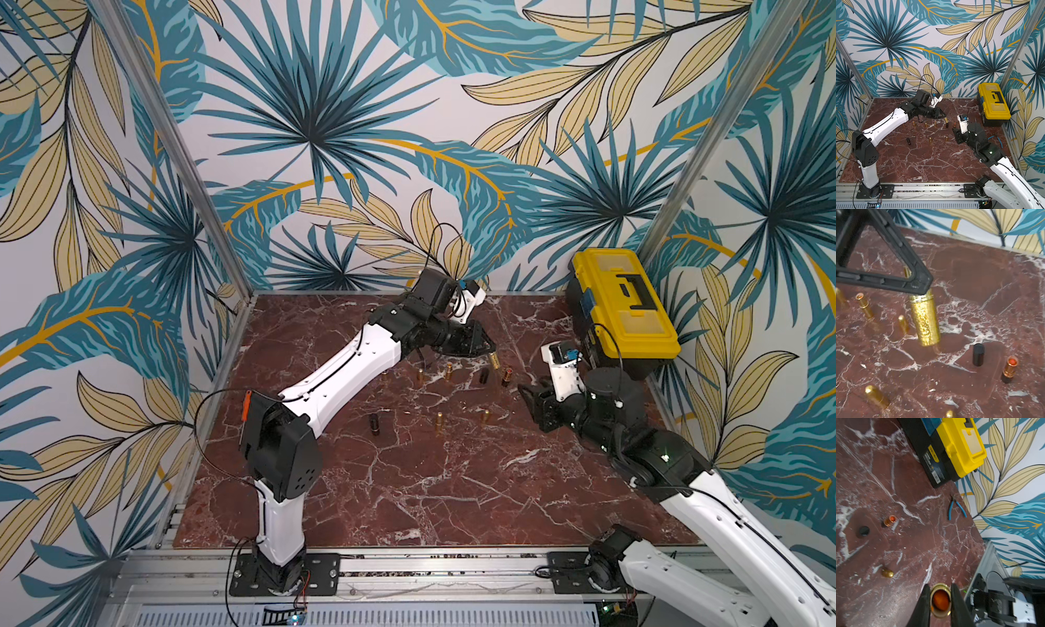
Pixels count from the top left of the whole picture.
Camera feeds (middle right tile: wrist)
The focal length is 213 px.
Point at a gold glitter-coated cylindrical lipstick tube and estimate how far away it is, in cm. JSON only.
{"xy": [927, 318], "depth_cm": 16.4}
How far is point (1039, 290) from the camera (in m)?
0.483
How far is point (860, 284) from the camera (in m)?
0.136
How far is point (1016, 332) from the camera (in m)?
0.428
